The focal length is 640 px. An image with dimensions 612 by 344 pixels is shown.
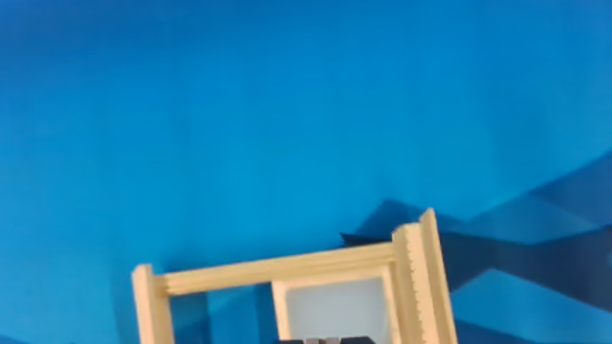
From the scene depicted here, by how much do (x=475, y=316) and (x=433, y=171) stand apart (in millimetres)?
74

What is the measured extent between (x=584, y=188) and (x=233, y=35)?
191 millimetres

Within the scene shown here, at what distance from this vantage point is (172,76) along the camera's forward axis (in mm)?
327

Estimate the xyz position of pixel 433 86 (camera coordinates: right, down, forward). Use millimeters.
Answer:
(64, -43, 318)

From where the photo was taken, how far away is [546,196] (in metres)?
0.311

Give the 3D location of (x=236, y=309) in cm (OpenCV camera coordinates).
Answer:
(-3.5, 6.9, 31.8)

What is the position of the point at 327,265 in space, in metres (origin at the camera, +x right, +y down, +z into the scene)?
(0.011, 0.045, 0.305)

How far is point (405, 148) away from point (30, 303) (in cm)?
20.4

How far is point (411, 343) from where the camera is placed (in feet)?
0.973

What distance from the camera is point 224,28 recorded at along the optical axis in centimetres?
32.7

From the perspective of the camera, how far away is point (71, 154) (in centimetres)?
32.9

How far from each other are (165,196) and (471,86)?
16.3 centimetres

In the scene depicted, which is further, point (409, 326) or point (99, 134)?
point (99, 134)

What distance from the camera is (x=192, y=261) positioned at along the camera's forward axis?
0.321 m

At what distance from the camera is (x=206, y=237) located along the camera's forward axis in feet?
1.054

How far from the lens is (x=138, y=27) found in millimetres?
330

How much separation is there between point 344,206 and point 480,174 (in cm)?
6.9

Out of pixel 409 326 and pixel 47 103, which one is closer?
pixel 409 326

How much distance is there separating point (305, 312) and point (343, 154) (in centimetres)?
8.0

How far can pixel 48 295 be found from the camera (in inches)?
12.81
